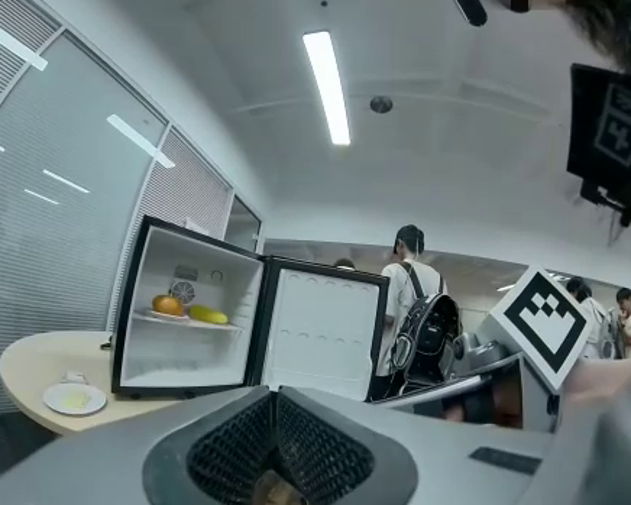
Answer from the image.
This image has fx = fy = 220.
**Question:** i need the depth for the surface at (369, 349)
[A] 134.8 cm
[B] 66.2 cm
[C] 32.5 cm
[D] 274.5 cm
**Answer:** [B] 66.2 cm

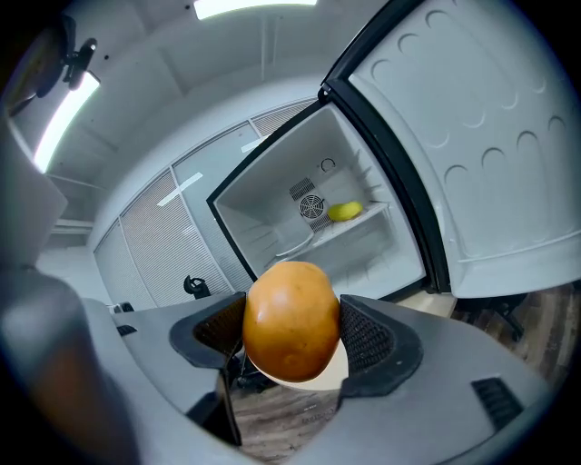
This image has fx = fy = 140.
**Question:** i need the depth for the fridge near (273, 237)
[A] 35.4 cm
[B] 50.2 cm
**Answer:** [B] 50.2 cm

